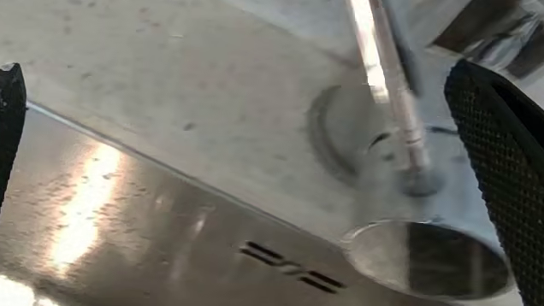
In camera coordinates, pixel (282,293) has a depth of twenty-nine centimetres.
In camera coordinates, pixel (345,52) has a depth of twenty-eight centimetres.
In camera coordinates, pixel (89,123) has a depth of twenty-two centimetres.
In camera coordinates, pixel (133,114) has a depth of twenty-two centimetres.
In camera coordinates, pixel (48,99) has a depth of twenty-one centimetres.
In camera coordinates, pixel (316,10) has a depth of twenty-seven centimetres.
The photo places pixel (198,130) at a depth of twenty-three centimetres.
